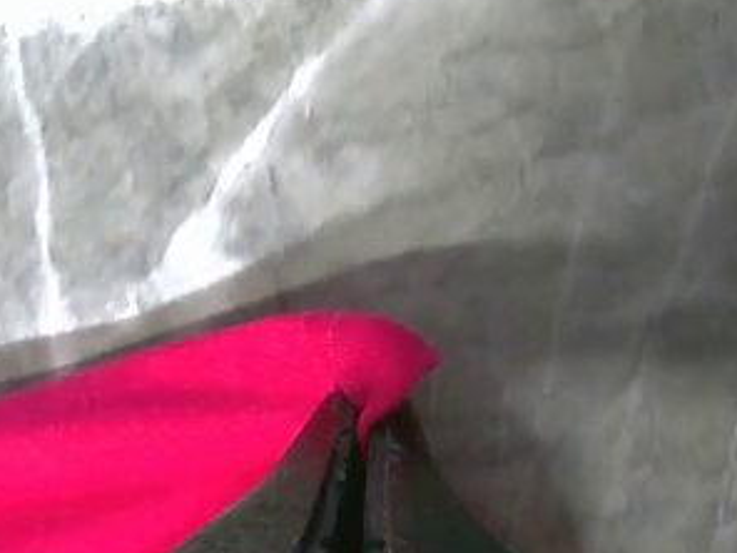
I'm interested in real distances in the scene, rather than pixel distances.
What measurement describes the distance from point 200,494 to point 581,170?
8.7 cm

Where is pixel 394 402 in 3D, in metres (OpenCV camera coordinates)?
(0.004, 0.018, 0.142)

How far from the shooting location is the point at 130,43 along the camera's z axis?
15.3 centimetres

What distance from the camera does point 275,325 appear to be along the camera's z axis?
161 mm

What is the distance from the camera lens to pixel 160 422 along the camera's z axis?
16.9 cm

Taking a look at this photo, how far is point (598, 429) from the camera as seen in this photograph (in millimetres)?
165

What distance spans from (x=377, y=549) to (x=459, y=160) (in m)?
0.078

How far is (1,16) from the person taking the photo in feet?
0.507

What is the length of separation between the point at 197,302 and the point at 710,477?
0.304 ft

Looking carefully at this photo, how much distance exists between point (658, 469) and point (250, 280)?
0.252ft

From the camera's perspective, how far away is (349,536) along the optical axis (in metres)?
0.090

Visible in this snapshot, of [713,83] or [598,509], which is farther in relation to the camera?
[598,509]

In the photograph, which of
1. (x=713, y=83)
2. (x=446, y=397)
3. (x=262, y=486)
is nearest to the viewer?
(x=262, y=486)

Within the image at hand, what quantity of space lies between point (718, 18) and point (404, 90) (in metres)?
0.047

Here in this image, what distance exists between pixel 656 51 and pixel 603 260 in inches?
1.30

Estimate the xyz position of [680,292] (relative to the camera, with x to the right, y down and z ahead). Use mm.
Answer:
(50, 3, 154)

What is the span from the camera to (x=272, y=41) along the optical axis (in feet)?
0.491

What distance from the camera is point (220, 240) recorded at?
163 millimetres

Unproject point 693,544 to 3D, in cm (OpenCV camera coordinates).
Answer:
(5.8, 4.8, 17.1)

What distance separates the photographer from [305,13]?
147 millimetres

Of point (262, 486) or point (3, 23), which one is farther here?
point (3, 23)

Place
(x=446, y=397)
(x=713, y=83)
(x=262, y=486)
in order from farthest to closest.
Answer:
(x=446, y=397), (x=713, y=83), (x=262, y=486)
